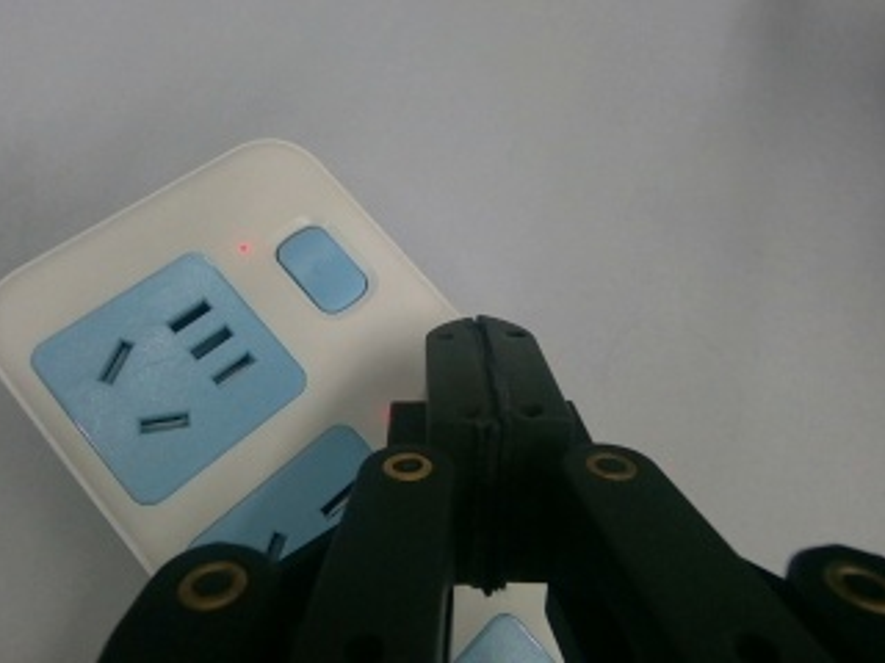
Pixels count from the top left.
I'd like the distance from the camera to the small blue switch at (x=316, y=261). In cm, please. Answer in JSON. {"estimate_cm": 11.8}
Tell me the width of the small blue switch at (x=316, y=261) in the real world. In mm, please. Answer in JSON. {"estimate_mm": 11}
